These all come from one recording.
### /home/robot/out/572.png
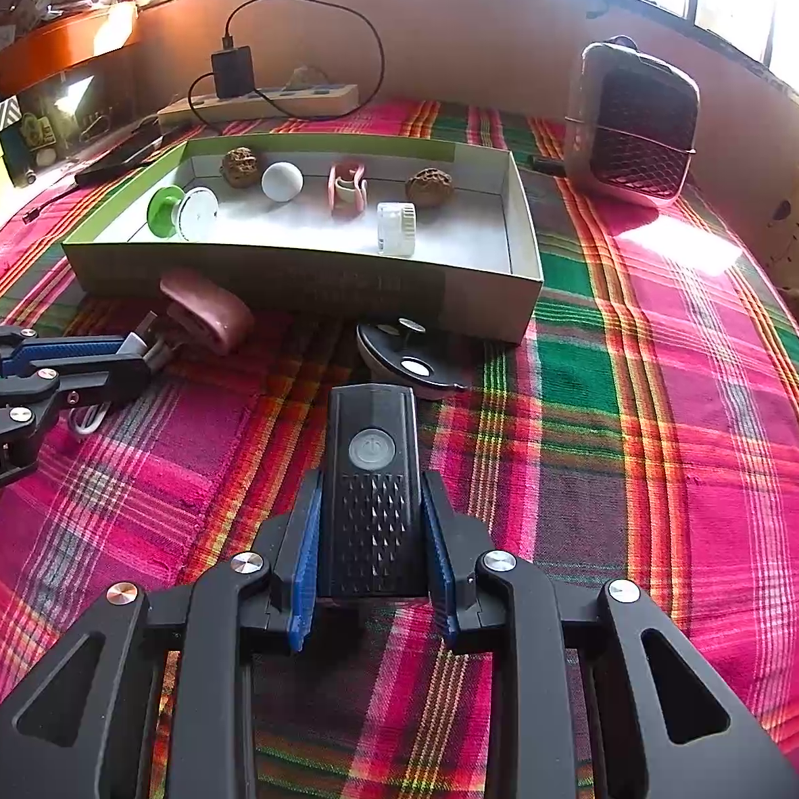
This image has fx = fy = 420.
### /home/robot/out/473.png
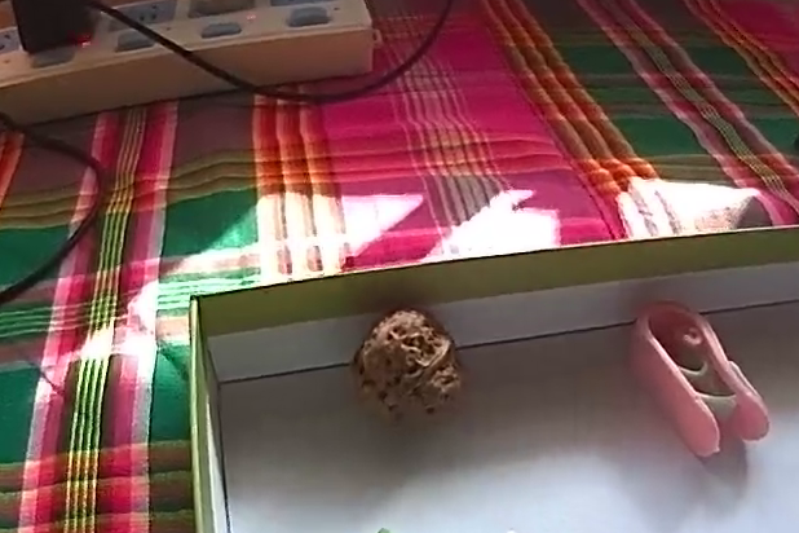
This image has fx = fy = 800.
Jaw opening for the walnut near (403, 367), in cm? Side to side, the width of the walnut near (403, 367) is about 2.8 centimeters.
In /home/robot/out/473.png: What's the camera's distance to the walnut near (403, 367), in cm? The walnut near (403, 367) has a depth from the camera of 20.1 centimeters.
